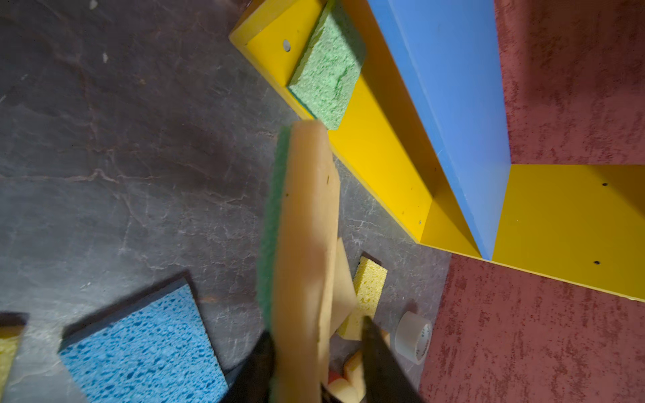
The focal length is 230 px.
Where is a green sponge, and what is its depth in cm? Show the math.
Position in the image: (328, 70)
Opposite edges: (310, 112), (351, 23)
Size in the image = √((351 - 310)² + (112 - 23)²) = 98 px
Real size ≈ 11.3 cm
Distance from the camera = focal length · real size / size in the image = 230 · 11.3 / 98 = 26.5 cm
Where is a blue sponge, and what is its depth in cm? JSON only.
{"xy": [144, 357], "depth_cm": 17.1}
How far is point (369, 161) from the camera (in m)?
0.35
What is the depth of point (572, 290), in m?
0.59
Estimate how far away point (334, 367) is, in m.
0.36
